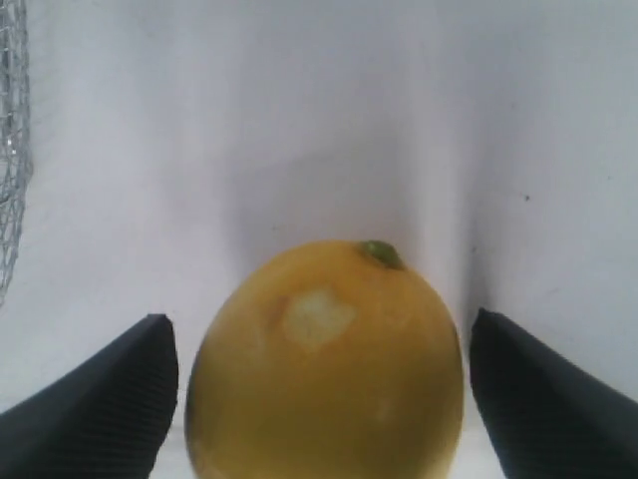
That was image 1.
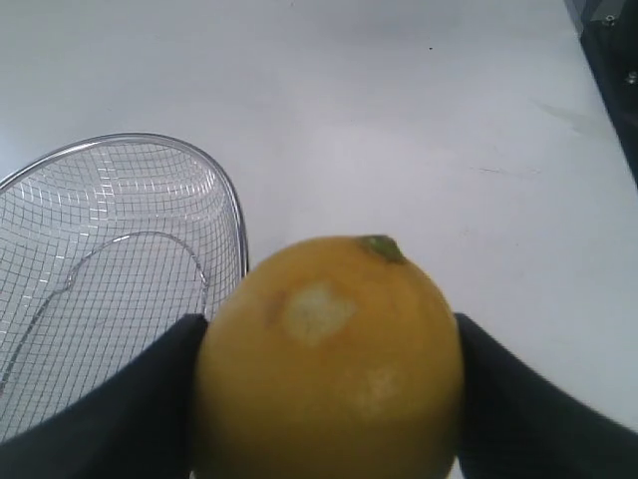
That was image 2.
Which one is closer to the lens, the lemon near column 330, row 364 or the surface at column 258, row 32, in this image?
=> lemon near column 330, row 364
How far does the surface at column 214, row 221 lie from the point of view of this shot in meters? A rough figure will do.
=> 0.33
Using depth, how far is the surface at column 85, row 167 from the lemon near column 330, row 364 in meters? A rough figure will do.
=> 0.30
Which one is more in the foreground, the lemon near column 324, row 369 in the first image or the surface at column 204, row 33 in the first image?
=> lemon near column 324, row 369 in the first image
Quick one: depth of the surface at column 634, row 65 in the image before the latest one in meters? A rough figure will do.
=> 0.11
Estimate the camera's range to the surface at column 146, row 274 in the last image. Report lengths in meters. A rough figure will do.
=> 0.34
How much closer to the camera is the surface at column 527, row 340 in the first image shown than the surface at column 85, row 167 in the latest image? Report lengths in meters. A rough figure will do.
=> 0.23
